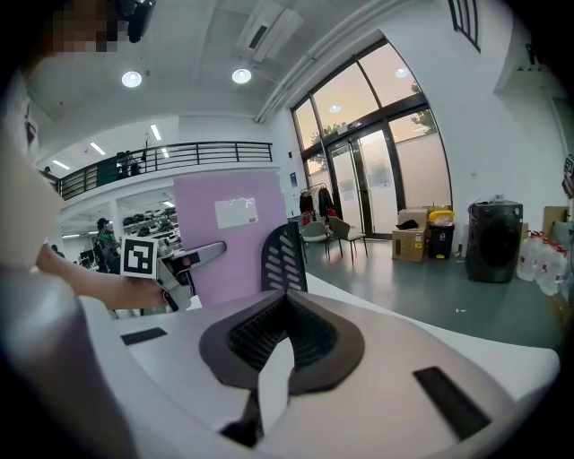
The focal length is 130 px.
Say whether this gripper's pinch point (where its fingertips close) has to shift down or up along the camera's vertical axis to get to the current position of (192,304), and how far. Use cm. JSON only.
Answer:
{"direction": "down", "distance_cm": 32.1}

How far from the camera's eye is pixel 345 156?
2917 millimetres

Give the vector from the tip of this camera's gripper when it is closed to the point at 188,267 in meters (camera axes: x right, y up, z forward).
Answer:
(-0.168, -0.025, 0.098)

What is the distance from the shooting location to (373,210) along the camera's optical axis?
273.3cm

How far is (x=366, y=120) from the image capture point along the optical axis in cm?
221.6

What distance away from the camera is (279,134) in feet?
13.846

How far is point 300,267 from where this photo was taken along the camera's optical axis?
1.123 ft

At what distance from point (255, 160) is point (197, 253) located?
4.873 metres

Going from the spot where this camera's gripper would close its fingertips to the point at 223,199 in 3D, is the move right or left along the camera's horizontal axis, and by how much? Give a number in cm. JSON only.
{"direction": "left", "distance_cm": 12.4}

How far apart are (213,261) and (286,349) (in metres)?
0.293

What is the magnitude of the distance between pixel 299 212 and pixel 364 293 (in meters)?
3.253

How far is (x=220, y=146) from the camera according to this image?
12.423 feet

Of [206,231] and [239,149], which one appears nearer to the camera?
[206,231]

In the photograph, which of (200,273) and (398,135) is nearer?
(200,273)

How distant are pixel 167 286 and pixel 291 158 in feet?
14.599

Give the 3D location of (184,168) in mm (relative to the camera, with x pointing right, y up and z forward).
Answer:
(-2832, 1518, 3058)

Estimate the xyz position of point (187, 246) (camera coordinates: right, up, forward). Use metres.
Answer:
(-0.187, -0.044, 0.221)

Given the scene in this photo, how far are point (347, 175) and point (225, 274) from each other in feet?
11.319

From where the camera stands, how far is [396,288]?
1.255 metres

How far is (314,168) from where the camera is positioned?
3809 mm

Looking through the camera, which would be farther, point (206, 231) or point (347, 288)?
point (347, 288)

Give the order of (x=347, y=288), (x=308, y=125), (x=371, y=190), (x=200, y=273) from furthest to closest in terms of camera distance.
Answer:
(x=308, y=125), (x=371, y=190), (x=347, y=288), (x=200, y=273)

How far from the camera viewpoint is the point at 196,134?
337.8 centimetres

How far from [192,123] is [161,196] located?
2.646 metres

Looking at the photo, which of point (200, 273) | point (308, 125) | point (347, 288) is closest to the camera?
point (200, 273)

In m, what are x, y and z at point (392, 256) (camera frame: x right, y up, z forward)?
(1.704, -0.533, 1.841)

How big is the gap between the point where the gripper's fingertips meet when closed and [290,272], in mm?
231
